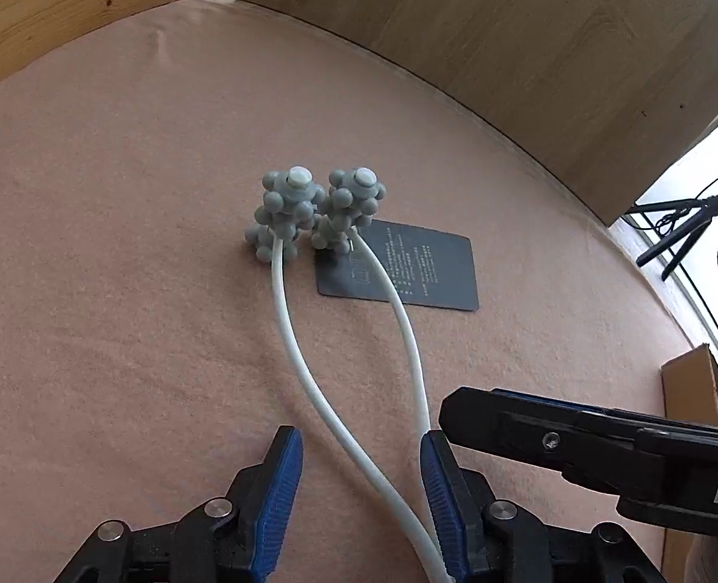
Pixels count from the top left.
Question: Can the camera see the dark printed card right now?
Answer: yes

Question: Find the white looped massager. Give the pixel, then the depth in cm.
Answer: (x=328, y=414), 12.2 cm

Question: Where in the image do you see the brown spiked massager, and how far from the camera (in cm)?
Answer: not visible

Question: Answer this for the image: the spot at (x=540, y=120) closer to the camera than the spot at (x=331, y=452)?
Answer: no

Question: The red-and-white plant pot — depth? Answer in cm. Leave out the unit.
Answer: no red-and-white plant pot in this image

